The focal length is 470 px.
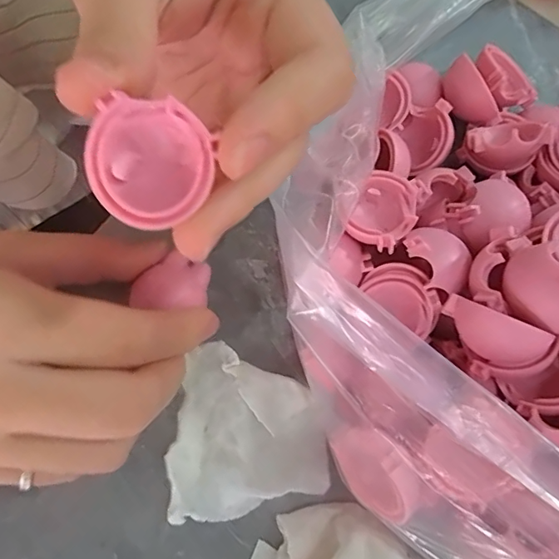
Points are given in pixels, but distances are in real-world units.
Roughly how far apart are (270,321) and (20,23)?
0.567 feet

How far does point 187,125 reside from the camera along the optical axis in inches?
4.30

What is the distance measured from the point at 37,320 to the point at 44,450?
0.040 metres

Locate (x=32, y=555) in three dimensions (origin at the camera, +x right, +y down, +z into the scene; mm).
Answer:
(-91, 102, 174)

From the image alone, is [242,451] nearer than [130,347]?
No

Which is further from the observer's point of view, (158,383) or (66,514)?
(66,514)

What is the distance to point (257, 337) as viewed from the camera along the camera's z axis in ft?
0.630

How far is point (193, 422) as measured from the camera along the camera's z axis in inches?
7.12

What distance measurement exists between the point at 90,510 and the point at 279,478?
0.236ft

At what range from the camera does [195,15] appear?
0.139 metres

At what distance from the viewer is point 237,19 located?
137 mm

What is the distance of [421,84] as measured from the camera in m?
0.204

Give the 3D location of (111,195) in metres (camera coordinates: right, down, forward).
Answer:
(-0.039, -0.020, 0.110)

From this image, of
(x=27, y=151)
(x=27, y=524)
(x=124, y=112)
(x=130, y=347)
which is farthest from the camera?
(x=27, y=151)

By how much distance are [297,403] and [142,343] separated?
0.069 meters

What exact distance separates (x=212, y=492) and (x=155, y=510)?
23mm

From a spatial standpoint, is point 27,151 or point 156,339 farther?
point 27,151

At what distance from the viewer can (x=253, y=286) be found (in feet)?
0.651

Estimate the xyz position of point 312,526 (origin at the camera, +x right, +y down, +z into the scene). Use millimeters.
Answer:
(12, 90, 173)

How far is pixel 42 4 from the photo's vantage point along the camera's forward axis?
0.210 meters

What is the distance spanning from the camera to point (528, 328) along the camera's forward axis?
137 millimetres

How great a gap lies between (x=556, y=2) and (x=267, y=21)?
0.183m

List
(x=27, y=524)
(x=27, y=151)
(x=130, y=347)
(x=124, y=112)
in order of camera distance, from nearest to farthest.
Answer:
1. (x=124, y=112)
2. (x=130, y=347)
3. (x=27, y=524)
4. (x=27, y=151)
